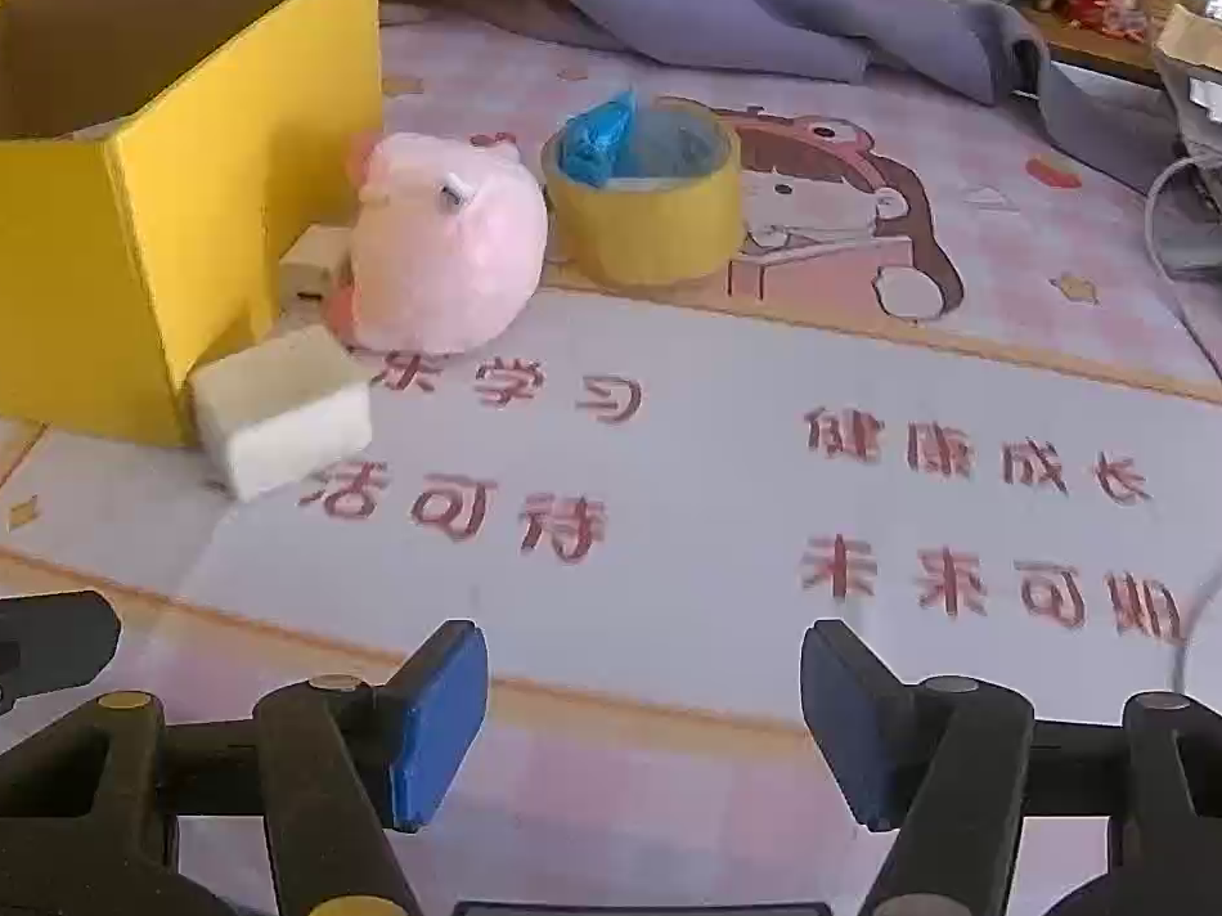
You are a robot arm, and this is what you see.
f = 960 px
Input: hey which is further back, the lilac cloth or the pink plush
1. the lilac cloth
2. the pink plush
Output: 1
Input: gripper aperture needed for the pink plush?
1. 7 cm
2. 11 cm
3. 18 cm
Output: 1
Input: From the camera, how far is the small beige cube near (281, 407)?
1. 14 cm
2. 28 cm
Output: 2
